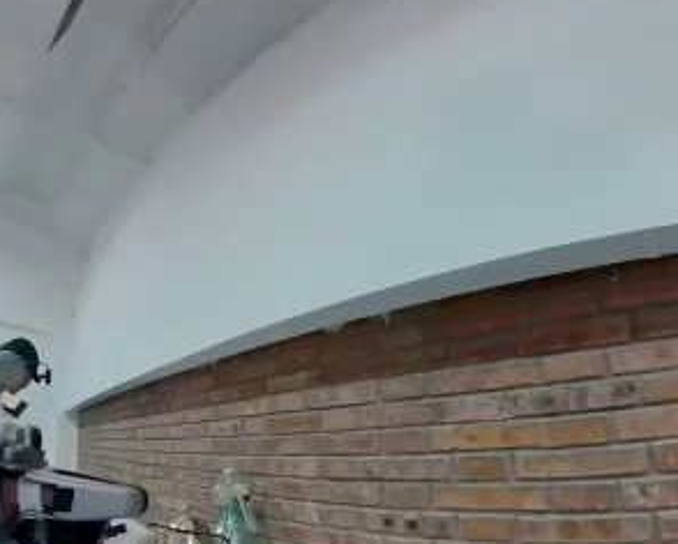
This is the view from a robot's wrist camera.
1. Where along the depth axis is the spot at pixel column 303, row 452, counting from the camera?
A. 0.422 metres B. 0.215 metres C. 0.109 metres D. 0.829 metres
D.
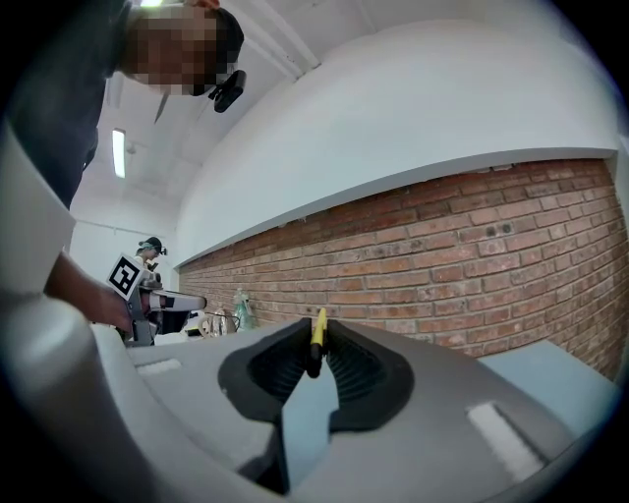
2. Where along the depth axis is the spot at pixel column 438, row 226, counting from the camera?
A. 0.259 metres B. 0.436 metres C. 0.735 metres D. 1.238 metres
B.
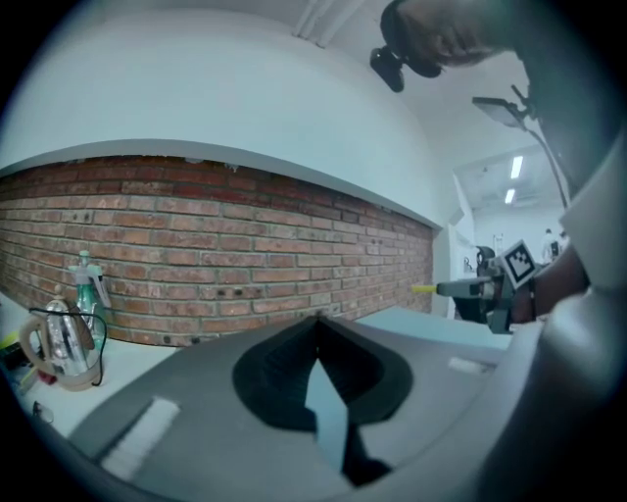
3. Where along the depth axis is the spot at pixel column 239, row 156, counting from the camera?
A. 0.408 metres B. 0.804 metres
A.
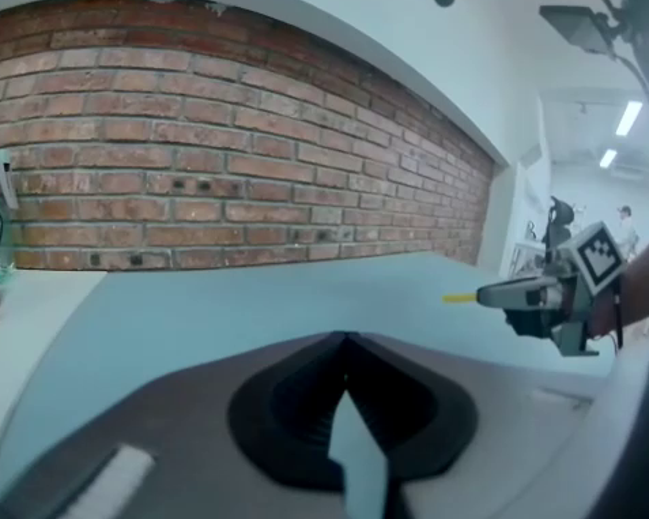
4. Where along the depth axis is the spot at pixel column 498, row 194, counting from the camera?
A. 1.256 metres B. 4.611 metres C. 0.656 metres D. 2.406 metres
A.
